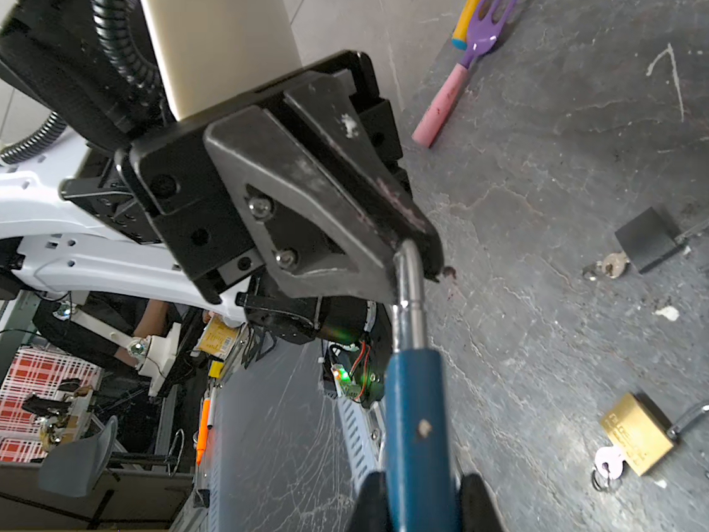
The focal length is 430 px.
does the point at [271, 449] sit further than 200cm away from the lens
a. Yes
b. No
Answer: b. No
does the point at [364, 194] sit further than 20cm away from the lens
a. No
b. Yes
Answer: a. No
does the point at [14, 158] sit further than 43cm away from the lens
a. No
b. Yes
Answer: a. No
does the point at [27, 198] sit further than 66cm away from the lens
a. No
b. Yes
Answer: a. No
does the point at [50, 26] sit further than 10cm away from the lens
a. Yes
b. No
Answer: a. Yes
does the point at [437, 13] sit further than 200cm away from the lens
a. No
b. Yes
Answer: a. No
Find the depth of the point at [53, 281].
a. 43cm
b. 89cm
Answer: a. 43cm
